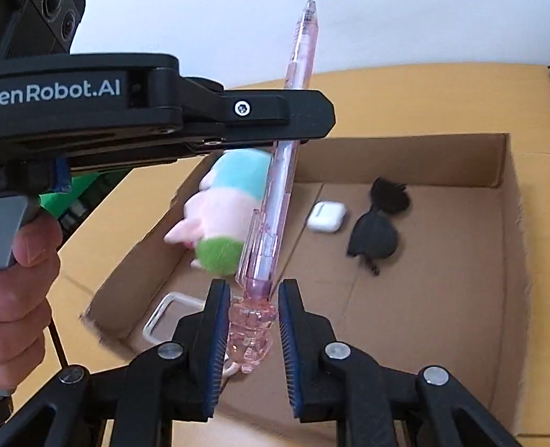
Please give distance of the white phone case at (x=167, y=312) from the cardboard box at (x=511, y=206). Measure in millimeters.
439 millimeters
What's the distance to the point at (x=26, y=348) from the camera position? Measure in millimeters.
94 millimeters
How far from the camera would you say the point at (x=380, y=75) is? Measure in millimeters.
731 millimeters
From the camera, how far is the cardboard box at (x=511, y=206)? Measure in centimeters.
28 centimeters
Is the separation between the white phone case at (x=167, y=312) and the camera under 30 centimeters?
no
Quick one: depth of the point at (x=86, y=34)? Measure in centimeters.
105 centimeters
